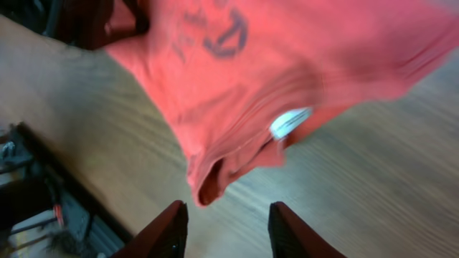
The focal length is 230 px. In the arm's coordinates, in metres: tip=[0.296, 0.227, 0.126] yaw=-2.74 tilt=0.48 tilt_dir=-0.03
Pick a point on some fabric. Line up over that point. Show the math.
Fabric: pixel (237, 61)
Going straight down, the gripper lands at: (288, 138)
Error right in the picture ≈ -0.049 m
Error up in the picture ≈ 0.065 m
Picture right, in the arm's axes = (cos(yaw), sin(yaw)) = (cos(-2.74), sin(-2.74)) = (-0.920, -0.391)
Picture up, in the arm's axes = (-sin(yaw), cos(yaw)) = (0.391, -0.920)
Move = error right · picture right + error up · picture up = -0.049 · (-0.920, -0.391) + 0.065 · (0.391, -0.920) = (0.070, -0.041) m
Target = tip + move = (0.296, 0.227) + (0.070, -0.041) = (0.366, 0.186) m
Distance to move = √(0.070² + (-0.041)²) = 0.081 m
Already lined up (within 0.02 m)? 0.081 ≥ 0.02, so no
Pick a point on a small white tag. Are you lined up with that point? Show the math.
Small white tag: pixel (284, 125)
Going straight down, the gripper lands at: (288, 138)
Error right in the picture ≈ 0.000 m
Error up in the picture ≈ 0.016 m
Picture right, in the arm's axes = (cos(yaw), sin(yaw)) = (cos(-2.74), sin(-2.74)) = (-0.920, -0.391)
Picture up, in the arm's axes = (-sin(yaw), cos(yaw)) = (0.391, -0.920)
Move = error right · picture right + error up · picture up = 0.000 · (-0.920, -0.391) + 0.016 · (0.391, -0.920) = (0.006, -0.015) m
Target = tip + move = (0.296, 0.227) + (0.006, -0.015) = (0.302, 0.212) m
Distance to move = √(0.006² + (-0.015)²) = 0.016 m
Lined up (within 0.02 m)? 0.016 < 0.02, so yes
